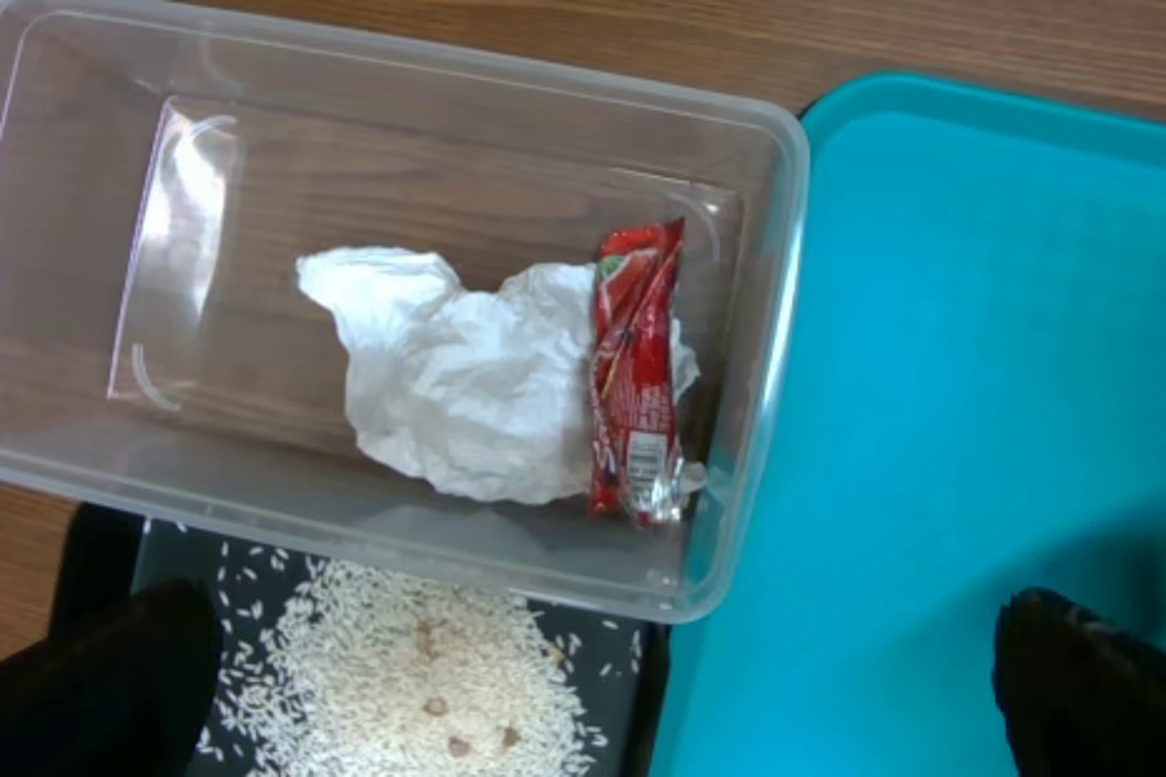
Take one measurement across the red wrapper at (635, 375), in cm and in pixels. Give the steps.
True size ~ 12.8 cm
Edge pixels: (635, 229), (635, 522)
Apparent size = 522 - 229 = 293 px
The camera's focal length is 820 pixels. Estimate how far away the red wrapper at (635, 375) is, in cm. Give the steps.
Distance from the camera = focal length * true size / apparent size = 820 * 12.8 / 293 = 35.8 cm
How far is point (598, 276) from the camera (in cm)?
36.1
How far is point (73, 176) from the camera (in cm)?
35.6
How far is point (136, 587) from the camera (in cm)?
39.5
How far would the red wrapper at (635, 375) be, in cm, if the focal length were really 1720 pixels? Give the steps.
Distance from the camera = focal length * true size / apparent size = 1720 * 12.8 / 293 = 75.1 cm
